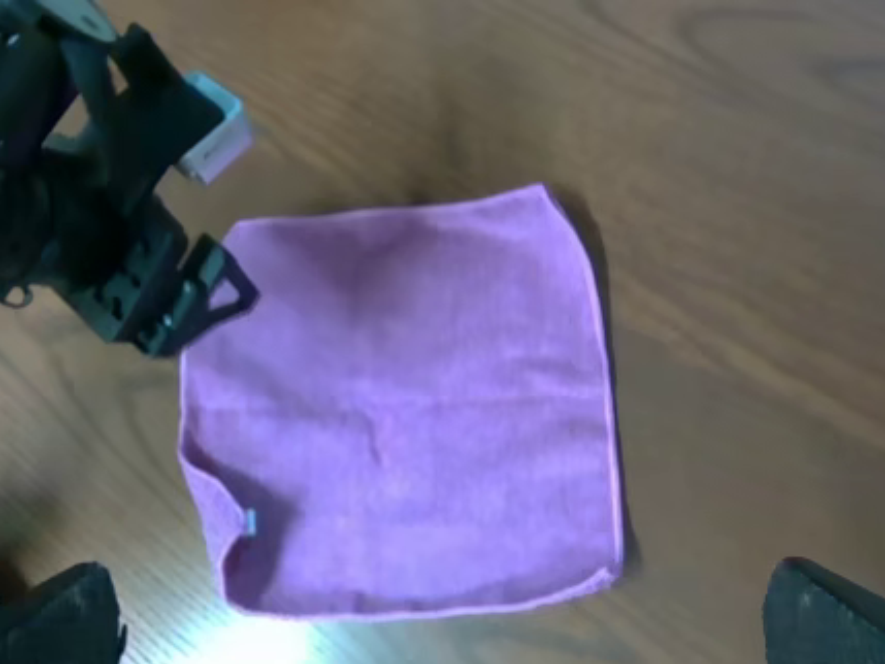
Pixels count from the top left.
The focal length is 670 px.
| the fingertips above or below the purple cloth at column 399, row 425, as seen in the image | Below. |
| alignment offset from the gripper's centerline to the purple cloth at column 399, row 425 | Left: 2.4 cm, then down: 15.4 cm. |
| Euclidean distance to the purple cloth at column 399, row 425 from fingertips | 36.3 cm. |
